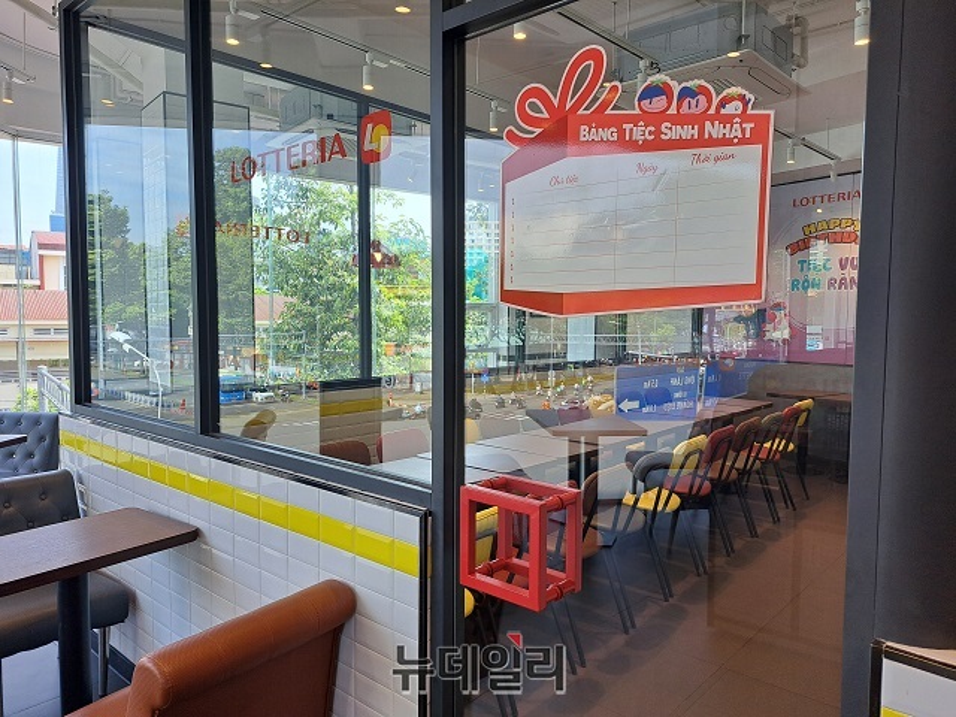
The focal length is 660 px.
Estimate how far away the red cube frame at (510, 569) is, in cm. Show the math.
Edge pixels: (524, 477), (524, 609)
Actual size ≈ 27.4 cm
Size in pixels = 609 - 477 = 132 px
Depth = focal length · actual size / size in pixels = 660 · 27.4 / 132 = 137.0 cm
